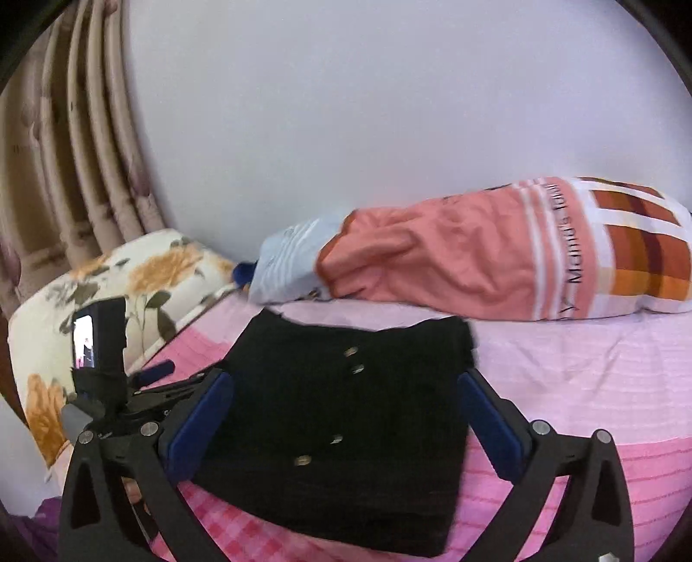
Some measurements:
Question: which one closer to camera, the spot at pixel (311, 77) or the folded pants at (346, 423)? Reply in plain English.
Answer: It's the folded pants at (346, 423).

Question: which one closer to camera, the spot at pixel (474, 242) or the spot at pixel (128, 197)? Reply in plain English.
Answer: It's the spot at pixel (474, 242).

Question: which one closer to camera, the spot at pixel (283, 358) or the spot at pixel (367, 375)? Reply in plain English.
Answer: It's the spot at pixel (367, 375).

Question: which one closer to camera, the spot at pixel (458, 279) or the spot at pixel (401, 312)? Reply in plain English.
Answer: It's the spot at pixel (458, 279).

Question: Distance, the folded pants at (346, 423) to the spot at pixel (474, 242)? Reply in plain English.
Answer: They're about 22.9 cm apart.

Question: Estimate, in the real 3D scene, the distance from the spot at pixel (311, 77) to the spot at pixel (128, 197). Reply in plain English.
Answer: 68.9 cm or so.

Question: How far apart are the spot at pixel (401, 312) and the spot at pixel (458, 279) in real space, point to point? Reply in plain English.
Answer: That's roughly 8.2 cm.

